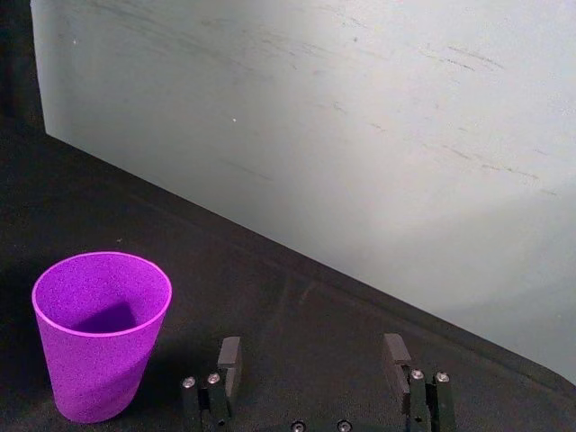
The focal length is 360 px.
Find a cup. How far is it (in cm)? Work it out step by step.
Position in the image: (101, 303)
Edges: (92, 252), (127, 405)
Size in pixels = √((127 − 92)² + (405 − 252)²) = 157 px
Actual size ≈ 9.7 cm
Depth = focal length × actual size ÷ size in pixels = 360 × 9.7 ÷ 157 = 22.2 cm
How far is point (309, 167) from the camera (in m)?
0.70
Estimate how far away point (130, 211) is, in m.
0.39
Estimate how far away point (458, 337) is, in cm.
38.3
